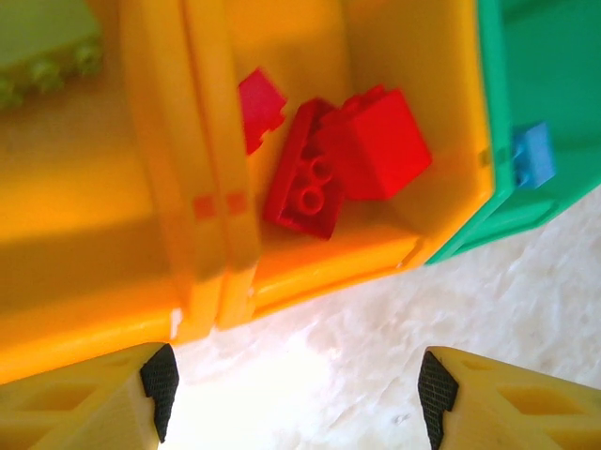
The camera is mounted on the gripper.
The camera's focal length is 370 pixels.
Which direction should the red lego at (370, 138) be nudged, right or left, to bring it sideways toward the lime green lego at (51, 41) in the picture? Left
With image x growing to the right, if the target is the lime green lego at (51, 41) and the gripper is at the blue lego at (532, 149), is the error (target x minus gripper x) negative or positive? Negative
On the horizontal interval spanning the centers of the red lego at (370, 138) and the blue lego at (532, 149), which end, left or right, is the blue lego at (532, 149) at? Right
